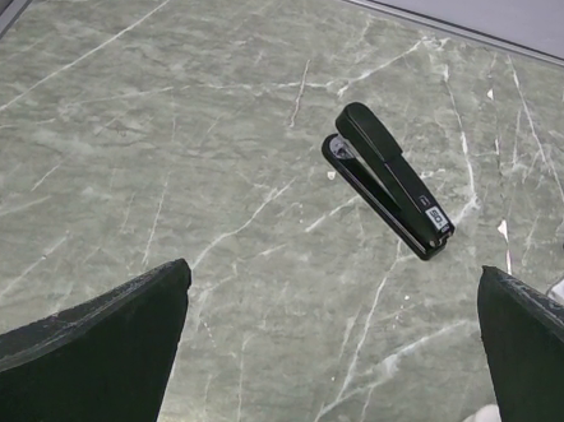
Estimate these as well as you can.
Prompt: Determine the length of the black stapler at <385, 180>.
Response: I'd say 14.8 centimeters.

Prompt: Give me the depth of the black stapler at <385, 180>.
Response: About 43.8 centimeters.

